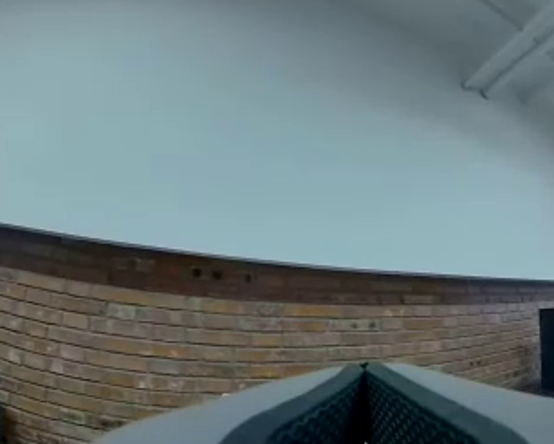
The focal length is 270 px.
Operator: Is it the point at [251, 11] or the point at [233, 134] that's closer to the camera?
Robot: point at [233, 134]
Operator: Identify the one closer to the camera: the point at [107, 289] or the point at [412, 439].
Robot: point at [412, 439]
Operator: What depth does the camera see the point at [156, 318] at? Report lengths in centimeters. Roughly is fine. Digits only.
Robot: 99
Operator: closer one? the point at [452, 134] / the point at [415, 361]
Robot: point at [415, 361]
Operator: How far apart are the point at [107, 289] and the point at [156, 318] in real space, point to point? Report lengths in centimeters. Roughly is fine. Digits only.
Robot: 22
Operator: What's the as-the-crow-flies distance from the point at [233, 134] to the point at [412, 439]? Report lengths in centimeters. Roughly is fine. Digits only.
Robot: 116
